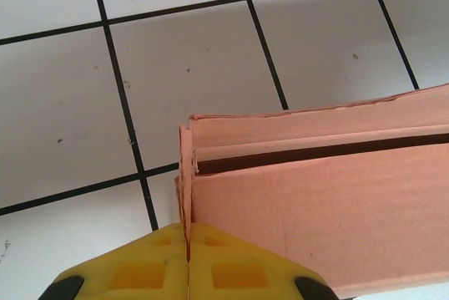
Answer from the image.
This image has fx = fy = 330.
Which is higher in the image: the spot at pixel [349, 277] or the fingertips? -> The fingertips
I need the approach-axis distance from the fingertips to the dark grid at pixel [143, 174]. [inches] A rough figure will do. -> 4 in
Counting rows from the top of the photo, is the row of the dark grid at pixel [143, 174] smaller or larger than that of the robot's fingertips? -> Smaller
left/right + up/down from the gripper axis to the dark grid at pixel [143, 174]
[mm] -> Left by 25 mm; down by 41 mm
